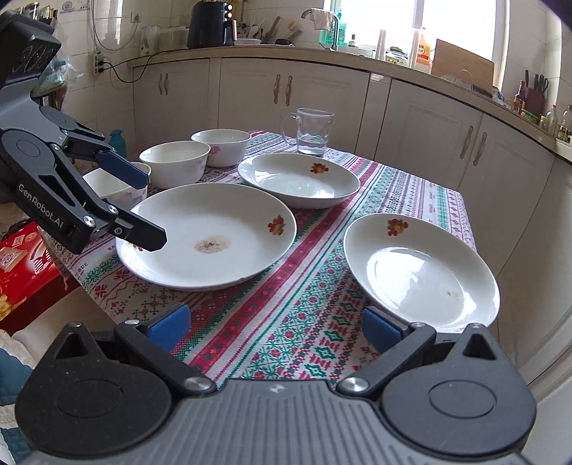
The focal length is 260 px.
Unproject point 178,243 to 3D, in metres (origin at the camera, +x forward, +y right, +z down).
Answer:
(0.268, -0.103, -0.003)

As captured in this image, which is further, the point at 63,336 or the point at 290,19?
the point at 290,19

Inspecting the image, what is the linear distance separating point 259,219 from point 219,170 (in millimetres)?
193

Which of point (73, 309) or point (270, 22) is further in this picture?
point (270, 22)

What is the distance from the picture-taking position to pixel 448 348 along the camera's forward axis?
7.5cm

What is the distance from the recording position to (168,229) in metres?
0.282

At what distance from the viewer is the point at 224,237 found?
11.17 inches

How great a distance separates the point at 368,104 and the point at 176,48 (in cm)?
124.2

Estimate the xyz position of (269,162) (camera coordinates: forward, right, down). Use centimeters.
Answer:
(43.7, -1.2, -14.1)

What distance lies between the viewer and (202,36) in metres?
1.063

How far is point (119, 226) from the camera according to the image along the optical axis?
0.138 meters

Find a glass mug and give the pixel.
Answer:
(313, 131)

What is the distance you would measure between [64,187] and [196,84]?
1463 mm

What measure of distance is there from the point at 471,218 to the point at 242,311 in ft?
3.604

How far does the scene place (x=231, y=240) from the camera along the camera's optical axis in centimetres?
28.0

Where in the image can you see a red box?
(21,265)

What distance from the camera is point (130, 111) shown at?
153.8 cm

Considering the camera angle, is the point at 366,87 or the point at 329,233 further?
the point at 366,87

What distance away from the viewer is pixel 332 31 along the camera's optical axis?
107.5 cm
